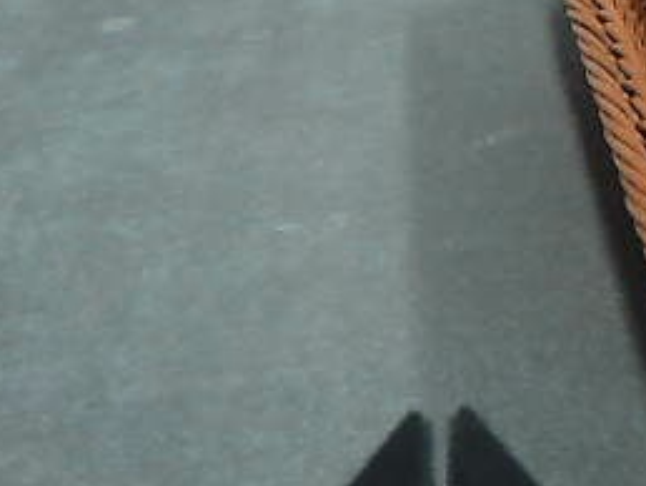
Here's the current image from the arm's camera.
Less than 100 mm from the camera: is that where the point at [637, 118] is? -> No
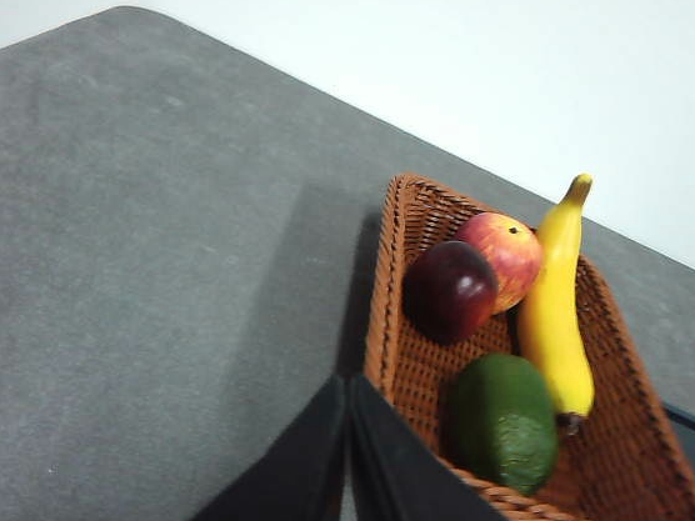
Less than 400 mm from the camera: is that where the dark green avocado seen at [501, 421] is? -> Yes
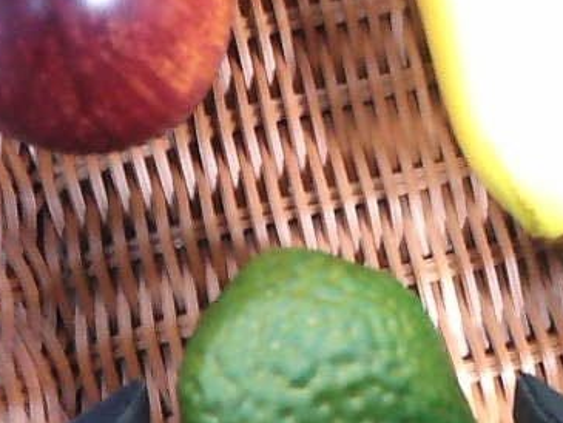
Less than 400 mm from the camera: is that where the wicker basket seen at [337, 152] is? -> Yes
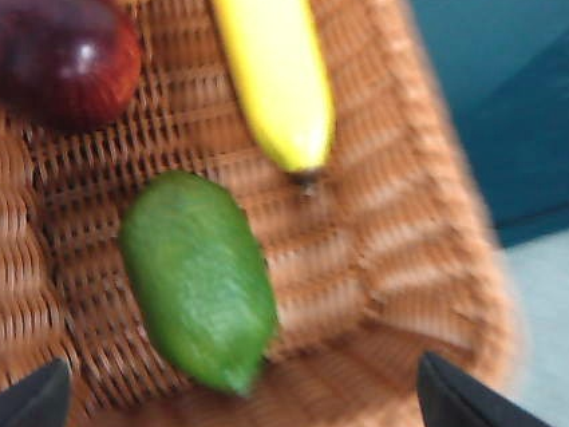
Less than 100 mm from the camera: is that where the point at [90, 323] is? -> No
